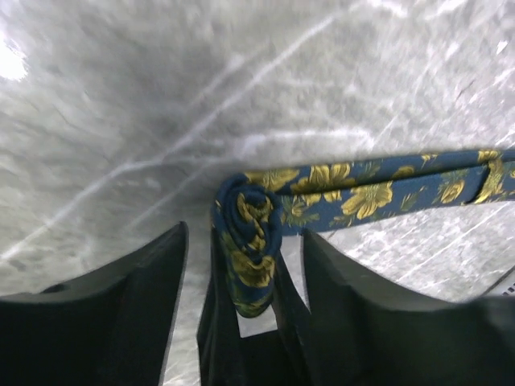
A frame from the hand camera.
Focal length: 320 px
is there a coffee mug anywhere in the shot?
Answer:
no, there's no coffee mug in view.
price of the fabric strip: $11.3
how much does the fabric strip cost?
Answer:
$11.3
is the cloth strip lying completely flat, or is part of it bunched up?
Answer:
part of it is bunched up, right by the gripper.
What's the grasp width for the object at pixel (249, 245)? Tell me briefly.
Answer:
Just about 28mm.
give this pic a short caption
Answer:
gripper at a floral fabric strip on a grey surface
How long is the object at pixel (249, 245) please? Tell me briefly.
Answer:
Probably 75mm.
